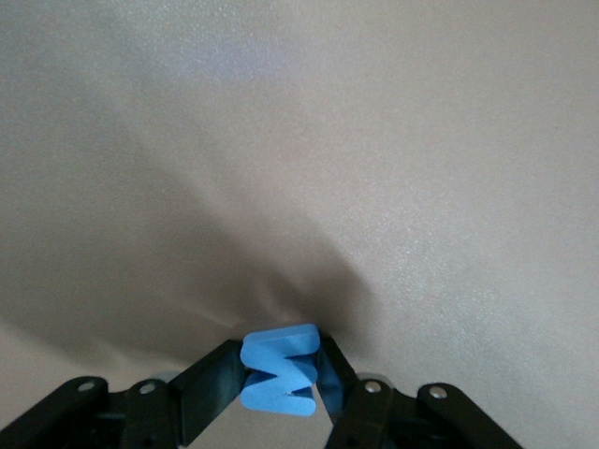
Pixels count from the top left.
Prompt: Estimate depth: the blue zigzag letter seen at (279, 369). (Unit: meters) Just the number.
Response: 0.139

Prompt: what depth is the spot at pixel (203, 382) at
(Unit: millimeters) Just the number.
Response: 119

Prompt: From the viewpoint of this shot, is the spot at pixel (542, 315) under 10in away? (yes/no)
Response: Yes

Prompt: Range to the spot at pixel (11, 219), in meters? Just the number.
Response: 0.129

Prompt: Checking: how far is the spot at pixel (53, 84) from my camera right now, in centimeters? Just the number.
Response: 12.0

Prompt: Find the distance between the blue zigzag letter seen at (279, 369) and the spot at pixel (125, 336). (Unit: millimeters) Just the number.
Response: 62

